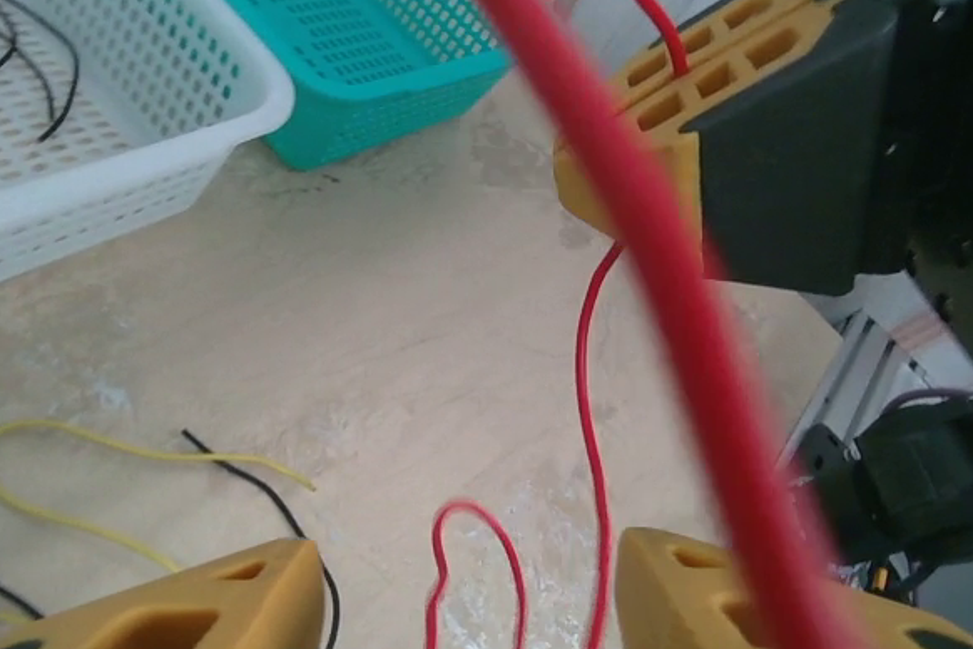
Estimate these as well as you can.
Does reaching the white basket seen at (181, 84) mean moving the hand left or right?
left
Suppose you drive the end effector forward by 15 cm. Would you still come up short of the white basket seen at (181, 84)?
Yes
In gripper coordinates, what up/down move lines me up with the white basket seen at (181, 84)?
3.0 cm up
